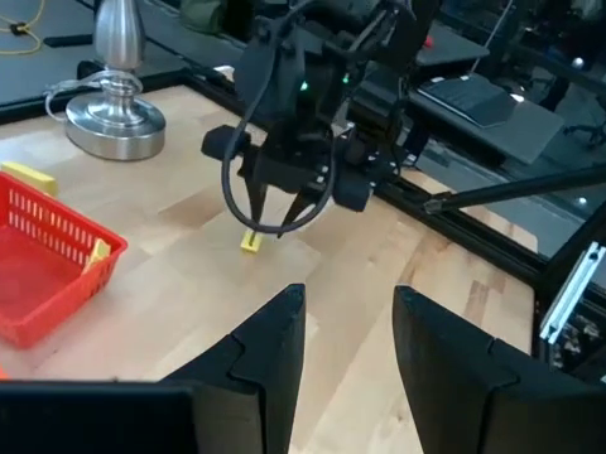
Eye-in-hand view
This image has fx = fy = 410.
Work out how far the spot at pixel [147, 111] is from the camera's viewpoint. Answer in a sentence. The spot at pixel [147, 111] is at a depth of 593 mm.
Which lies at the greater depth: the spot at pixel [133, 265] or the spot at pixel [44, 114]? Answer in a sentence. Measured from the camera, the farther of the spot at pixel [133, 265] and the spot at pixel [44, 114] is the spot at pixel [44, 114].
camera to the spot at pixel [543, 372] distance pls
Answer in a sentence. The camera sees the spot at pixel [543, 372] at a depth of 61 mm.
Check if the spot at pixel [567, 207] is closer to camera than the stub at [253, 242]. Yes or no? no
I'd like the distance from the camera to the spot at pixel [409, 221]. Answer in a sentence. The range from the camera to the spot at pixel [409, 221] is 673 mm.
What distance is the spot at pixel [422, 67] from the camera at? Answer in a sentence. Looking through the camera, the spot at pixel [422, 67] is about 1003 mm away.
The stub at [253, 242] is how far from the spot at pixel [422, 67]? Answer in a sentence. Taking depth into account, the spot at pixel [422, 67] and the stub at [253, 242] are 738 mm apart.
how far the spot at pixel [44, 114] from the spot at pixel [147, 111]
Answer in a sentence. The distance from the spot at pixel [44, 114] to the spot at pixel [147, 111] is 137 mm.
